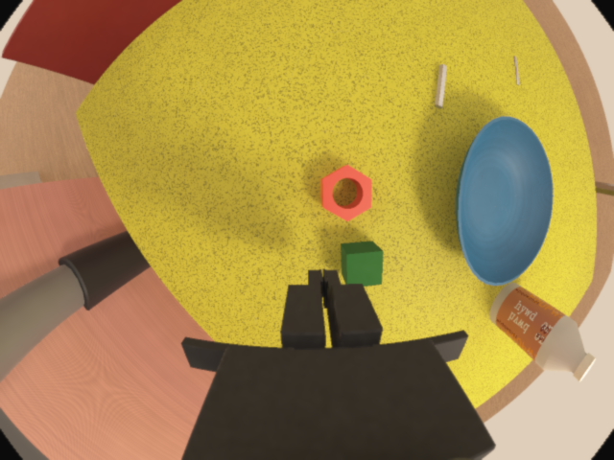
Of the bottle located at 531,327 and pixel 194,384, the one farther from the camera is pixel 194,384.
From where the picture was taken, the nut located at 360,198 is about 7.0 inches away.
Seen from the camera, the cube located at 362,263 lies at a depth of 6.9 inches.
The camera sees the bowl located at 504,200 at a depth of 7.5 inches.
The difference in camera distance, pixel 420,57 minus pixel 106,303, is -3.1 inches.
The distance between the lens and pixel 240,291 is 8.3 inches.
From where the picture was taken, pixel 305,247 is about 8.0 inches away.
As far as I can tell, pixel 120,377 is 7.4 inches from the camera.
